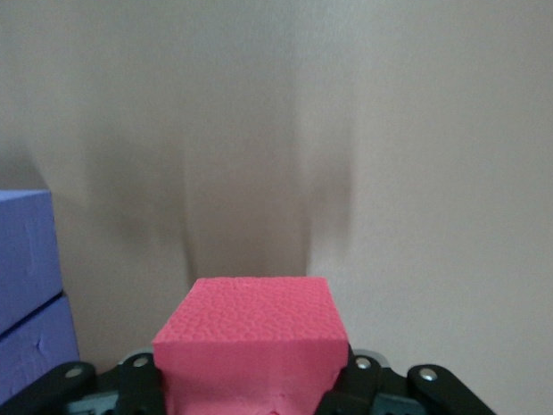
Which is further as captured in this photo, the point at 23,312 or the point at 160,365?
the point at 23,312

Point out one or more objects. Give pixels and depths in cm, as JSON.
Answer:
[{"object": "red cube", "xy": [251, 342], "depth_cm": 10.7}]

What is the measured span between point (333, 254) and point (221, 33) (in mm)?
133

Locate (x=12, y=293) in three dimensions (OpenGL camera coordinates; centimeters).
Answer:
(-12.6, -4.1, -16.5)

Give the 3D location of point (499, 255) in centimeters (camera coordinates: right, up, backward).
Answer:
(13.1, -2.8, -19.9)

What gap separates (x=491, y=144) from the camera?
0.188 meters

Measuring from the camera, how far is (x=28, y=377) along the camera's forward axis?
171mm

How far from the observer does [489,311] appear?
0.205 meters

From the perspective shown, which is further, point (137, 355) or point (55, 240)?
point (55, 240)

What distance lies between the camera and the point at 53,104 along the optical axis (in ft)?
0.604

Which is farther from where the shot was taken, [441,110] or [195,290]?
[441,110]

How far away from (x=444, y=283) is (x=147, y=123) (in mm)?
192

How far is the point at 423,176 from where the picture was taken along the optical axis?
0.191m

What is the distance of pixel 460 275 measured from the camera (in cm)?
20.1

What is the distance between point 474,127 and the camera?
0.186 m

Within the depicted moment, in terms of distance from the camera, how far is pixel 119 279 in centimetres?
20.1

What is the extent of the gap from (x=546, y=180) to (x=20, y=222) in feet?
0.919

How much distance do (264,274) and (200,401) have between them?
0.095 m
